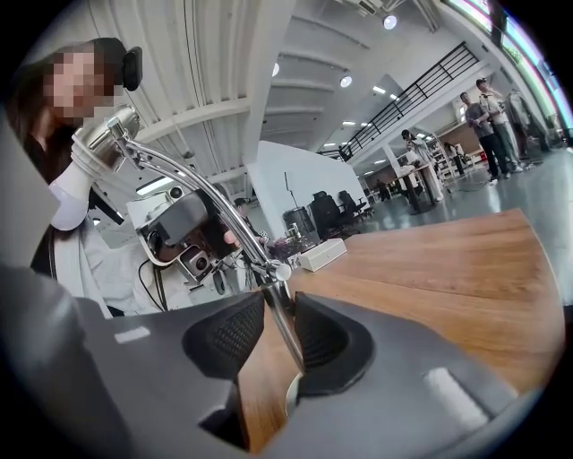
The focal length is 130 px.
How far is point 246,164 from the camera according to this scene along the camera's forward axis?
2844 mm

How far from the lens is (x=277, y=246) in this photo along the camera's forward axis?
1.51m

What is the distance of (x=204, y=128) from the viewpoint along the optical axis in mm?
1644

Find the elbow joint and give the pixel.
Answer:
(276, 270)

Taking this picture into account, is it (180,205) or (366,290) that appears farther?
(366,290)

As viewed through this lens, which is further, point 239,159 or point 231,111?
point 239,159

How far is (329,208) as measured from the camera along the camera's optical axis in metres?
2.95

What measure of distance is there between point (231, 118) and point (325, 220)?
2630mm

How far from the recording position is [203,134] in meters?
1.74

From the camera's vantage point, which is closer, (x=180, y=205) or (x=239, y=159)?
(x=180, y=205)

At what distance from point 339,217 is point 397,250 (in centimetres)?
268.2

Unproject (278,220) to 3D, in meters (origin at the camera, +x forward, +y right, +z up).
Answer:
(2.845, -0.094, 0.108)

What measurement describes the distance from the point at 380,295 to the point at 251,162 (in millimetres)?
3176

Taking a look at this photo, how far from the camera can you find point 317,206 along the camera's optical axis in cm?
293.8

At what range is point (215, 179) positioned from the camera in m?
3.07

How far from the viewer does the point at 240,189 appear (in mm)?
4571

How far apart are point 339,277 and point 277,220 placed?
237.9cm

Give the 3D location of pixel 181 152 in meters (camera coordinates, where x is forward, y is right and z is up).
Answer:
(1.831, -1.747, 1.239)
